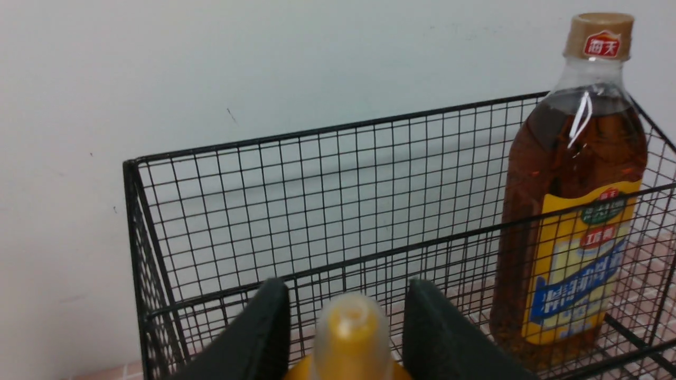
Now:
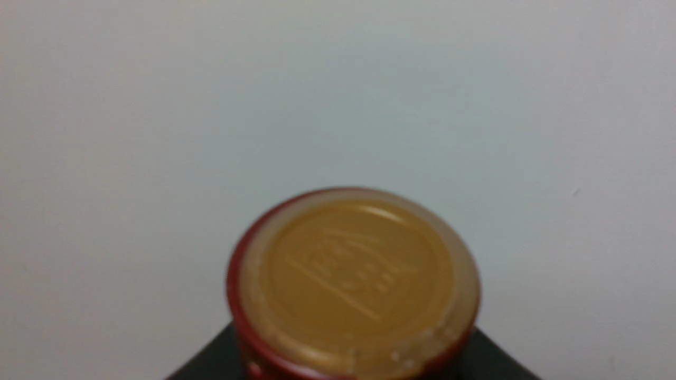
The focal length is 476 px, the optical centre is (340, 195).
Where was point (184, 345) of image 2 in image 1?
out of view
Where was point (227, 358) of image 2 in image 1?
on the gripper
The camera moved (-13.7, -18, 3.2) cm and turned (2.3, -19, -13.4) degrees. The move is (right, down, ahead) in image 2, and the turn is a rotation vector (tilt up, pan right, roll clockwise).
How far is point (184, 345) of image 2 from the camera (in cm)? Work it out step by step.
In image 1: out of view, so can't triangulate
Estimated depth: about 38.0 cm
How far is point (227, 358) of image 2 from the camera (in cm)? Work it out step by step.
In image 1: it moves with the camera, so can't triangulate
Estimated depth: about 8.0 cm
